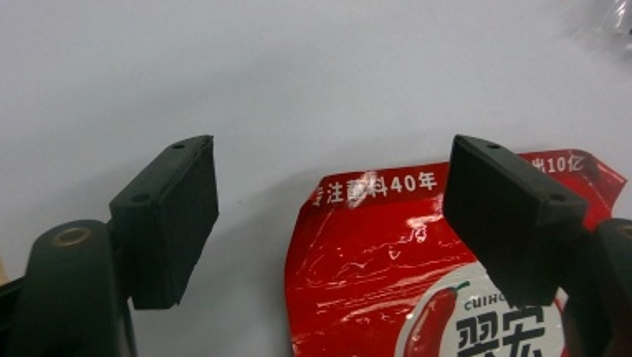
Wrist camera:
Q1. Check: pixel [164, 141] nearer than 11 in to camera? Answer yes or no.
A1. Yes.

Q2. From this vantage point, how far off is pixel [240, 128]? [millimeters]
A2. About 144 mm.

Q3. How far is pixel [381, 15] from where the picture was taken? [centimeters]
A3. It's about 17.7 cm away.

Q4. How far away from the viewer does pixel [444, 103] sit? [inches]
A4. Approximately 6.7 in.

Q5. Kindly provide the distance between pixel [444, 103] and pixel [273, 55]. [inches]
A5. Best guess: 3.2 in.

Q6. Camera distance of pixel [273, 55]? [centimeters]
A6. It's 15.6 cm away.

